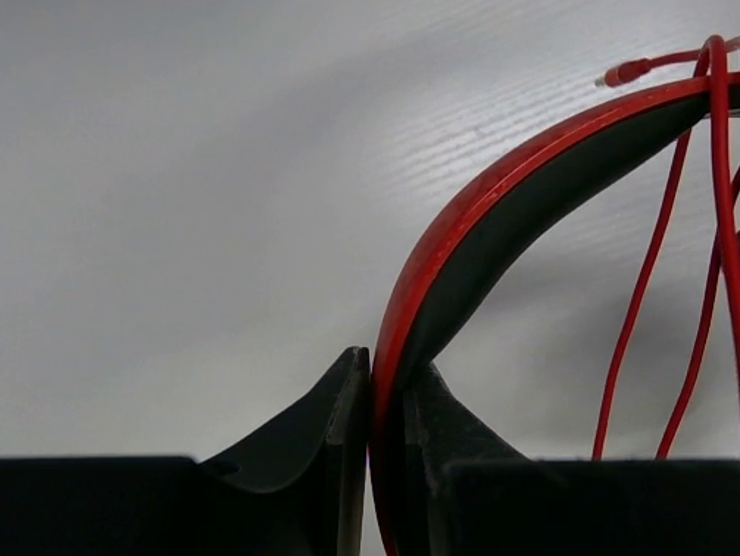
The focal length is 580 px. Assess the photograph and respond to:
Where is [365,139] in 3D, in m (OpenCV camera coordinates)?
(-0.002, -0.064, 0.271)

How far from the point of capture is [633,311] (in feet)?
0.84

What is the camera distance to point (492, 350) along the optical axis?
0.866ft

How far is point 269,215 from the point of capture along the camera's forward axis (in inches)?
10.85

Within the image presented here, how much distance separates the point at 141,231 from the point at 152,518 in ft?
0.88

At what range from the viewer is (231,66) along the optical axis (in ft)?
0.91

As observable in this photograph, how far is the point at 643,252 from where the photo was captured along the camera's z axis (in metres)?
0.26

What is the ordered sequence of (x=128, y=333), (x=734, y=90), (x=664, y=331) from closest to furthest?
(x=734, y=90)
(x=664, y=331)
(x=128, y=333)

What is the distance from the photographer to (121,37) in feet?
0.93

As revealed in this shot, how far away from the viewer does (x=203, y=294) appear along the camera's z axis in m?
0.28

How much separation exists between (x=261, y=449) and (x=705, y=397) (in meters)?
0.24

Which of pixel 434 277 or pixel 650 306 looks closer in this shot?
pixel 434 277

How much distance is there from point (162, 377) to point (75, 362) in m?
0.04

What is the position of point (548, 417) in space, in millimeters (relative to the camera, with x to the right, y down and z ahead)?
(83, 65, 261)

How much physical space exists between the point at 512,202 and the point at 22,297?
265 millimetres

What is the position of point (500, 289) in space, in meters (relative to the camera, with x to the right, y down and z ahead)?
(0.061, 0.005, 0.263)

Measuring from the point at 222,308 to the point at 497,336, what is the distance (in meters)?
0.13

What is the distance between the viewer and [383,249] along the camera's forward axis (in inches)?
10.61

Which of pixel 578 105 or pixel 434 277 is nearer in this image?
pixel 434 277

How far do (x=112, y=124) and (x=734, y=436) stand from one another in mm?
327

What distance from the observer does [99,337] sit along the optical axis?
11.22 inches

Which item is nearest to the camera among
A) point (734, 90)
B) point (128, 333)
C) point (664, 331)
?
point (734, 90)

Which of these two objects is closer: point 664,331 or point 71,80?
point 664,331
